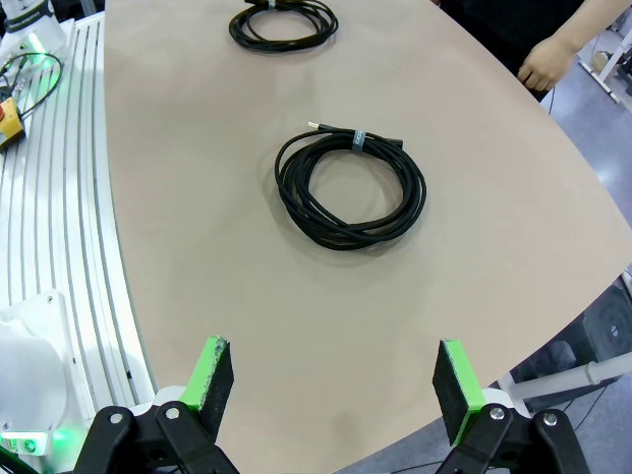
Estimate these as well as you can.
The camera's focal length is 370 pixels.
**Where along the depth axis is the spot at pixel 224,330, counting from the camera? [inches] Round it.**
Around 11 inches.

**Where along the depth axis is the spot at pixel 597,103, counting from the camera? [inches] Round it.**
Around 82 inches.

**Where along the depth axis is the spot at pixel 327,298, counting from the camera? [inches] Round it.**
Around 12 inches.

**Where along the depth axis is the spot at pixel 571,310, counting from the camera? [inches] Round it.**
Around 13 inches.

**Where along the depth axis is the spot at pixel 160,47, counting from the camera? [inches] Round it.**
Around 18 inches.

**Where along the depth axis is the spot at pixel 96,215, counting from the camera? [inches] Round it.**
Around 19 inches.

